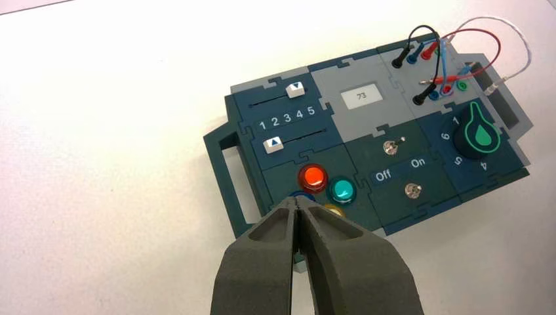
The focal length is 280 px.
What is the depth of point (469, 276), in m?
0.373
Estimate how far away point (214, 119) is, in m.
0.411
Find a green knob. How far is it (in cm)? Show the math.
Location: (475, 136)
Endpoints: (460, 116), (487, 153)
Size in the image = sqrt((487 - 460)^2 + (153 - 116)^2) = 46 px
Actual size ≈ 5.4 cm
Depth = focal length * actual size / size in the image = 280 * 5.4 / 46 = 32.9 cm
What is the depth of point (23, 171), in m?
0.366
